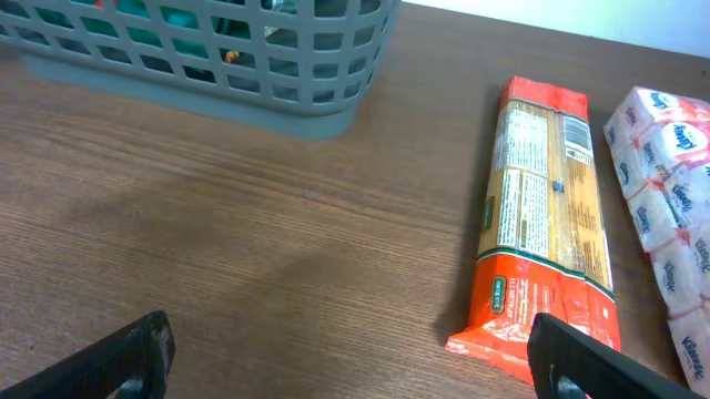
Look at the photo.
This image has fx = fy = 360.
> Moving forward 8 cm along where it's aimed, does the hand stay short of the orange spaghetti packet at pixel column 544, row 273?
Yes.
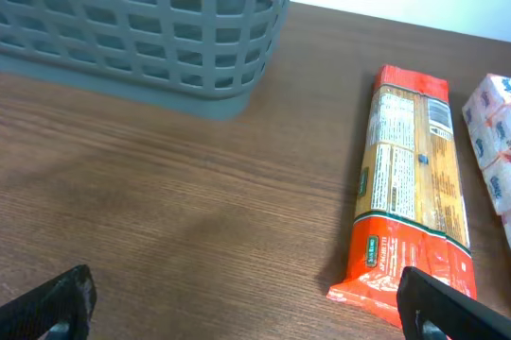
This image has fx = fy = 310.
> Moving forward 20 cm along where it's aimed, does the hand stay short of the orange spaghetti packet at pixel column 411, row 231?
No.
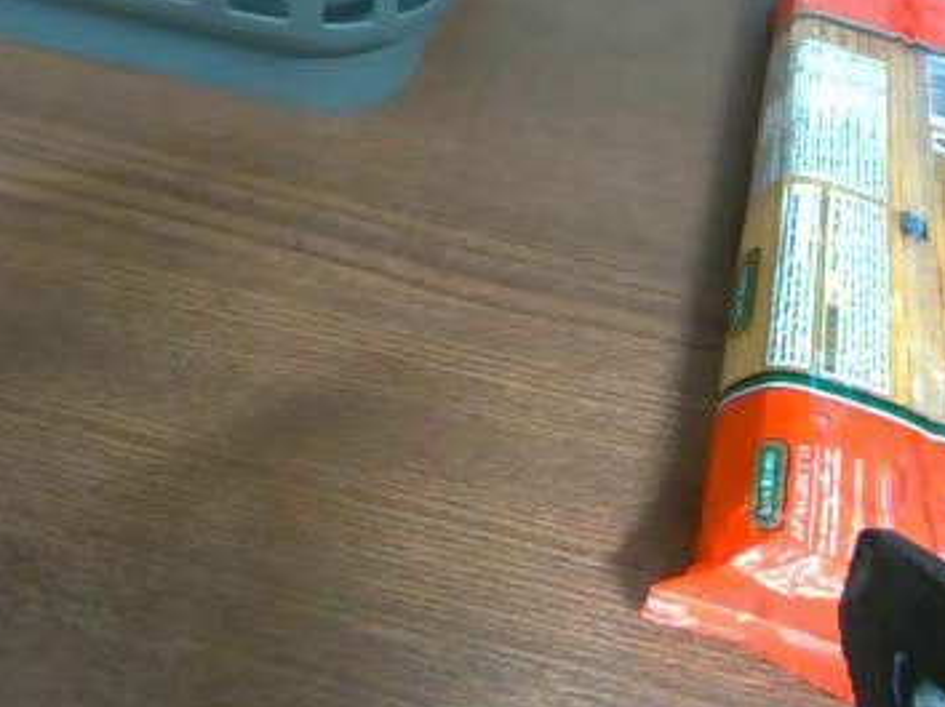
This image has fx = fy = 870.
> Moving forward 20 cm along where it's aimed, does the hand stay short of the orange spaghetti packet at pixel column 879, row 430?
No.
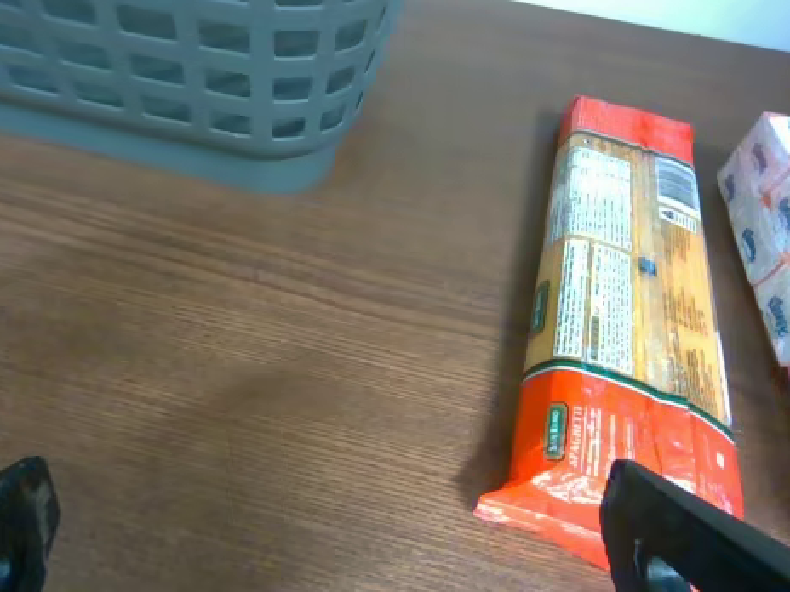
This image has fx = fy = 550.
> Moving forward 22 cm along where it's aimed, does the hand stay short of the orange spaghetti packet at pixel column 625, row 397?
No.
